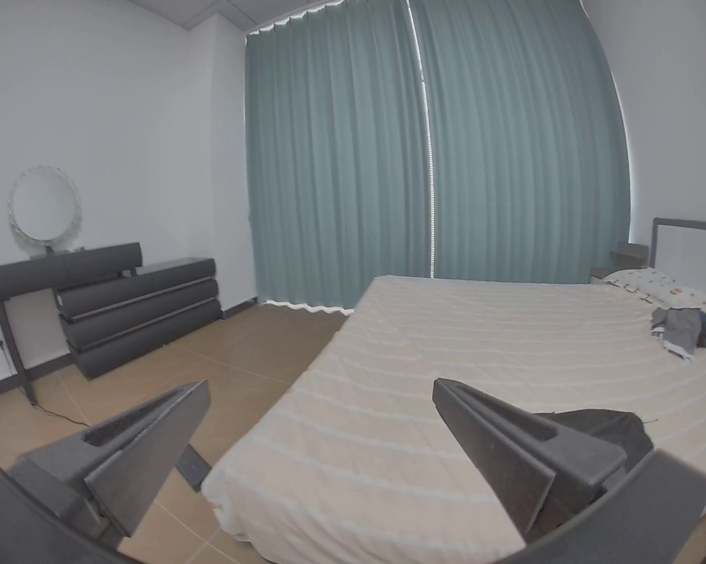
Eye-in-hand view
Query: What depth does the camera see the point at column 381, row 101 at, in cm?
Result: I'd estimate 161.9 cm.
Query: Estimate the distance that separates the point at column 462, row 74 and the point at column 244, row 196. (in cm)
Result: It comes to 212.3 cm.
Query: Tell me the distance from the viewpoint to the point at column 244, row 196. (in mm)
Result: Approximately 2060 mm.
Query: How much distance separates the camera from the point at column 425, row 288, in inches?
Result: About 52.9 in from the camera.
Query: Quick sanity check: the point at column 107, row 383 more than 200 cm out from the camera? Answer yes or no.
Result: No.
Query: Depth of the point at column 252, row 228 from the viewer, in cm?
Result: That's 219.7 cm.
